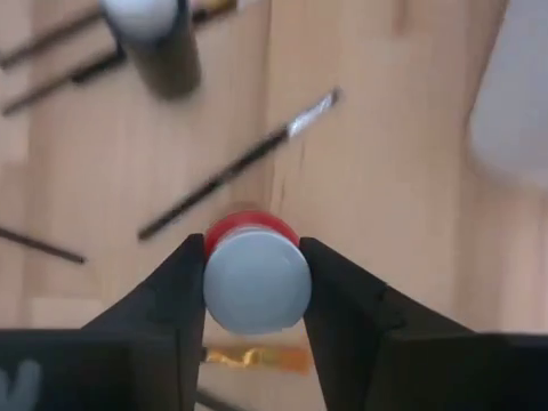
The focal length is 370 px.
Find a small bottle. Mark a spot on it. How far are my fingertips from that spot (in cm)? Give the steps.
Where the fingertips would meet: at (259, 270), depth ~ 10.9 cm
Small bottle: at (150, 23), depth ~ 12.8 cm
Ahead = object depth - fingertip depth = 12.8 - 10.9 = 1.9 cm
Right of the fingertips ~ -3.6 cm
Down from the fingertips ~ -8.2 cm
Total distance = sqrt(ahead**2 + right**2 + down**2) = sqrt(1.9**2 + (-3.6)**2 + (-8.2)**2) = 9.2 cm
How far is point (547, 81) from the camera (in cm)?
15.6
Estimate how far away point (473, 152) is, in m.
0.208
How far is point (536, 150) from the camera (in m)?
0.182
